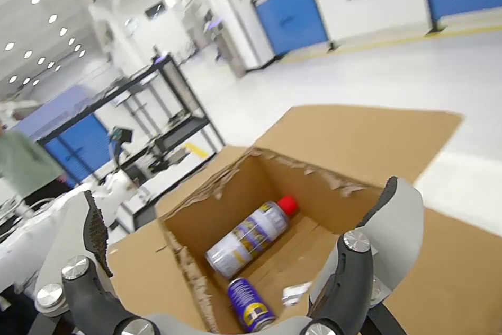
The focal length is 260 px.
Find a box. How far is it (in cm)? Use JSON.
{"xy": [451, 291], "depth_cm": 17.5}
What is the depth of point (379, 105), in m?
1.911
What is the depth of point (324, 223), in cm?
46.1
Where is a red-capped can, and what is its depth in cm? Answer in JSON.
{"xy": [250, 236], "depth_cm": 46.7}
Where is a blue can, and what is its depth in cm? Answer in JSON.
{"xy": [250, 305], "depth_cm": 37.2}
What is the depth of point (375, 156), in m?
0.290
